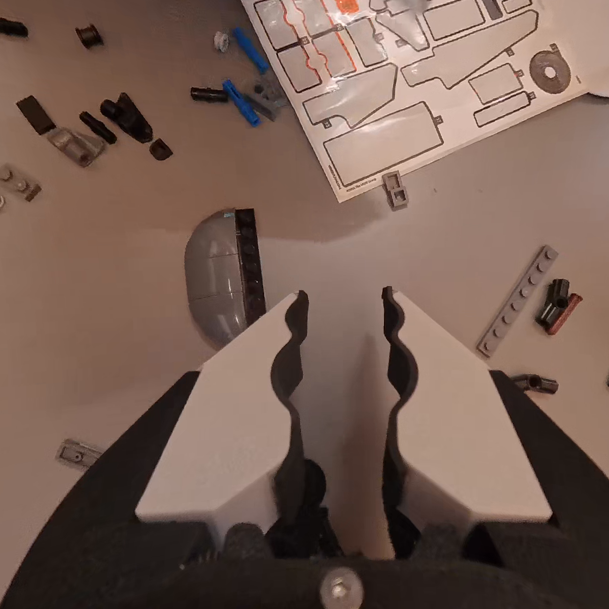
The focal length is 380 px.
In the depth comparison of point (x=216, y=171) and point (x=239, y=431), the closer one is point (x=239, y=431).
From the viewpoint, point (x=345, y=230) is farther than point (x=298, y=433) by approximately 0.11 m.
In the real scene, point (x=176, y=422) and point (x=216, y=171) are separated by 0.14 m, point to point.
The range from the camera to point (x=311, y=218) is 0.18 m.
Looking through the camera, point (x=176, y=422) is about 0.08 m away.
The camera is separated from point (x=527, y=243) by 0.18 m.
